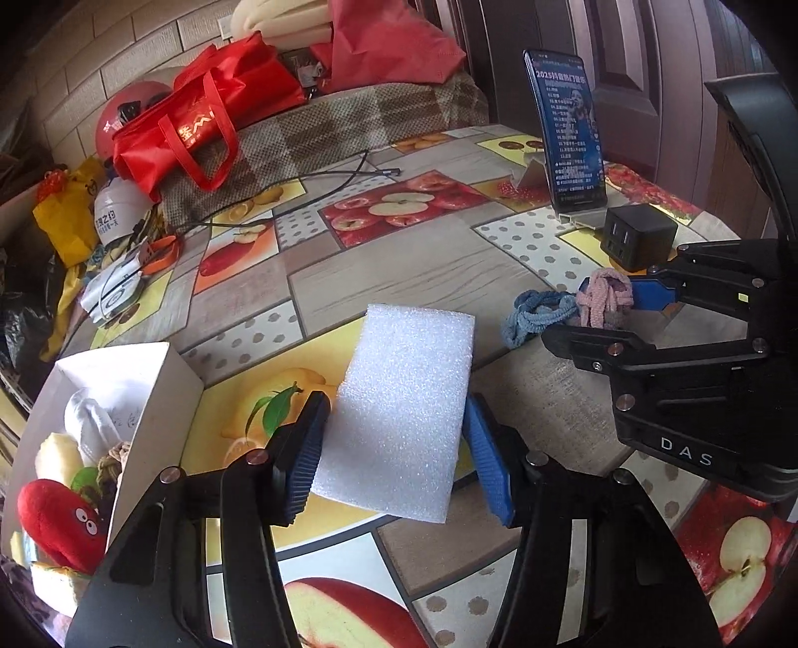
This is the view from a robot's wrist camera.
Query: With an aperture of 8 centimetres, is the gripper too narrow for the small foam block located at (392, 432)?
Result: No.
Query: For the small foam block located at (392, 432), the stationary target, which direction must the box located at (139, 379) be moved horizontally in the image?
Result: Right.
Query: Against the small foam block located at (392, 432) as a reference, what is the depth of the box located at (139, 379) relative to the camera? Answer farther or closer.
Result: Farther.
